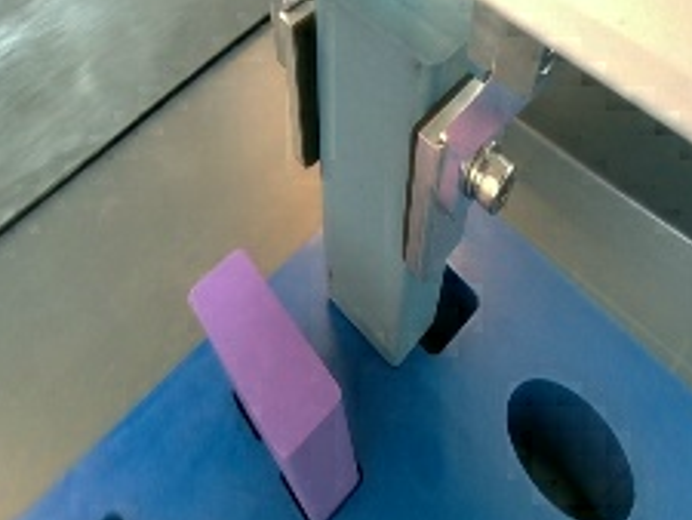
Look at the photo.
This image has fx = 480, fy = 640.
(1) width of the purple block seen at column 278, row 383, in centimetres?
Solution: Side to side, the width of the purple block seen at column 278, row 383 is about 2.4 centimetres.
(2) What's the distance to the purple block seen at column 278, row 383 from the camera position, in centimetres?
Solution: The estimated depth of the purple block seen at column 278, row 383 from the camera is 13.2 centimetres.
